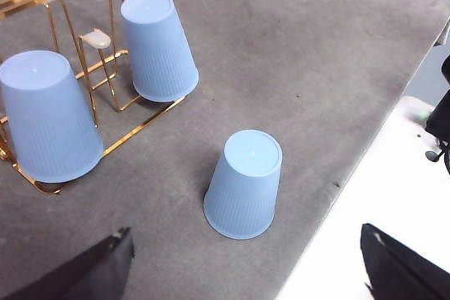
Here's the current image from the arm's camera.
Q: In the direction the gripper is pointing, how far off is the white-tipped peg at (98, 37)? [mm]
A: 274 mm
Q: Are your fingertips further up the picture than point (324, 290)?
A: yes
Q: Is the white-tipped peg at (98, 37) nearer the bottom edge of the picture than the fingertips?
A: no
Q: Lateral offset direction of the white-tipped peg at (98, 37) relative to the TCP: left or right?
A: left
